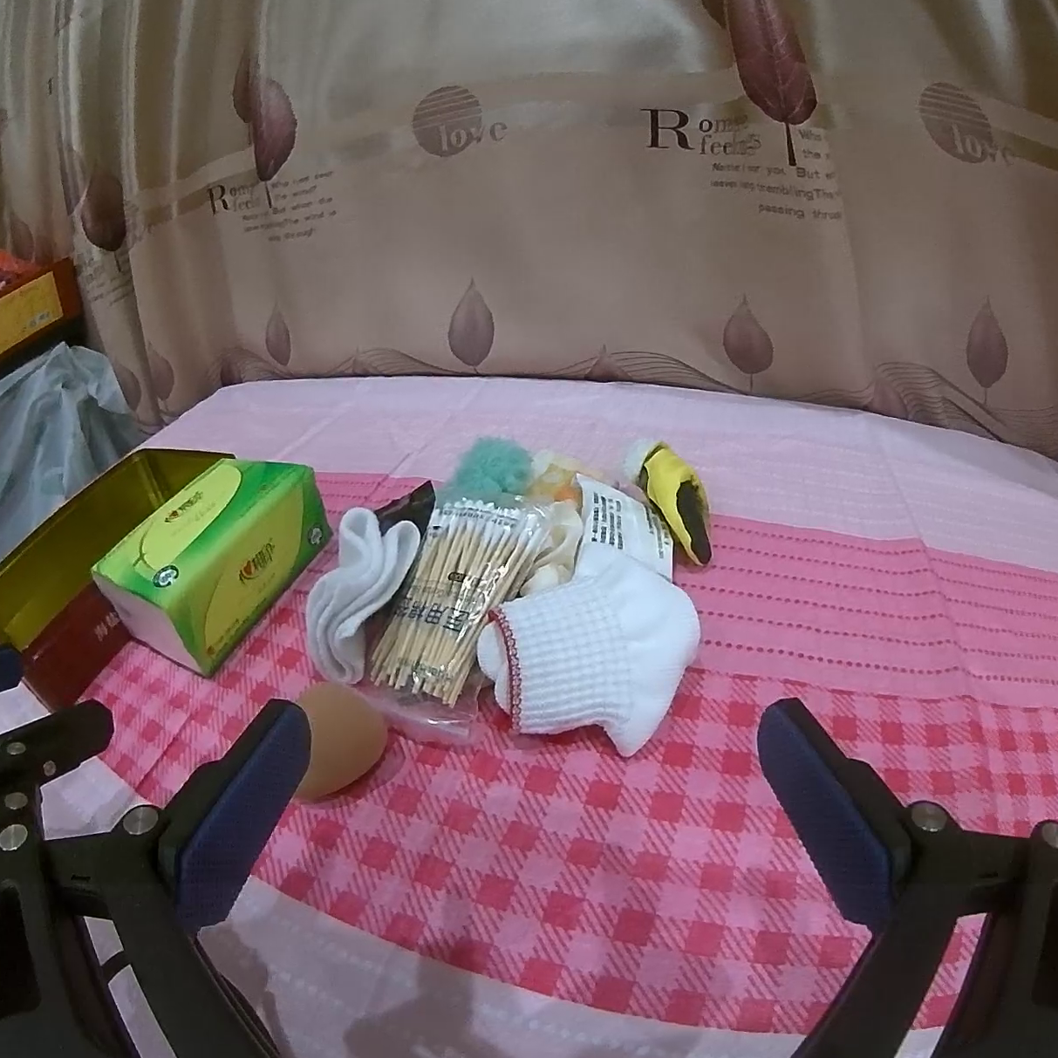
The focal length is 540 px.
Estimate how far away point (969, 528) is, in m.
0.31
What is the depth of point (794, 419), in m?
0.45
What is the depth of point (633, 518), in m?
0.30
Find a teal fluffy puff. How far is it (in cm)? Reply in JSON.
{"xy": [496, 469], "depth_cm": 30.4}
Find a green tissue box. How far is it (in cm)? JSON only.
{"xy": [191, 579], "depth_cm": 23.7}
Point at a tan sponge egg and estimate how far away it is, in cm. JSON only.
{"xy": [346, 725], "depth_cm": 20.3}
